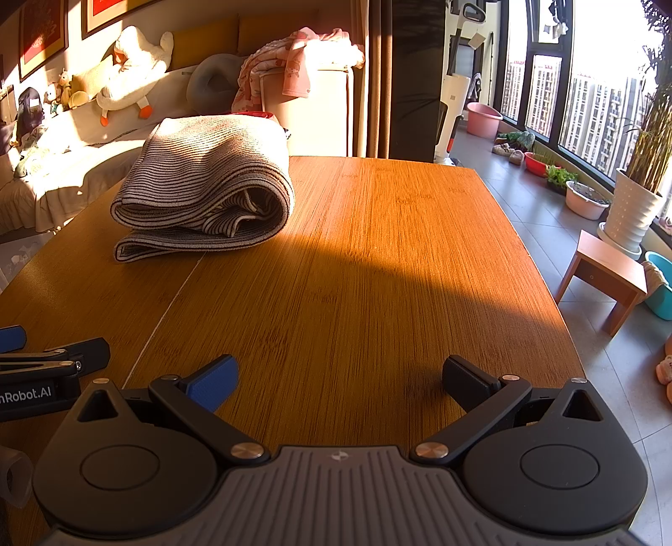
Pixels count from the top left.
Operator: how far away is the small wooden stool located at (605, 277) from the camera in this shot
(Unit: centimeters) Answer in a sentence.
Robot: The image puts the small wooden stool located at (605, 277) at a depth of 78.6 cm.
Operator: Which is closer to where the photo was taken from, the spot at (539, 79) or the spot at (479, 387)? Answer in a sentence.
Robot: Of the spot at (479, 387) and the spot at (539, 79), the one nearer the lens is the spot at (479, 387).
Operator: When you look at this photo, can you tell me which of the two, the spot at (227, 304) or the spot at (395, 156), is positioned farther away from the camera that took it? Answer in a sentence.
Robot: Of the spot at (227, 304) and the spot at (395, 156), the more remote from the camera is the spot at (395, 156).
Operator: Tell me if the spot at (373, 355) is nearer to the camera than 30 cm.
Robot: yes
Operator: How far away from the viewer does the spot at (382, 225) sit? (Unit: centimeters) Tell me briefly.
Robot: The depth at the spot at (382, 225) is 26.4 cm.
Operator: The spot at (373, 355) to the small wooden stool located at (605, 277), how far? (Unit: centimeters) Answer in a sentence.
Robot: The spot at (373, 355) and the small wooden stool located at (605, 277) sit about 109.2 cm from each other.
Operator: Given 14 cm, is the spot at (334, 267) nearer the camera than that?
Robot: no
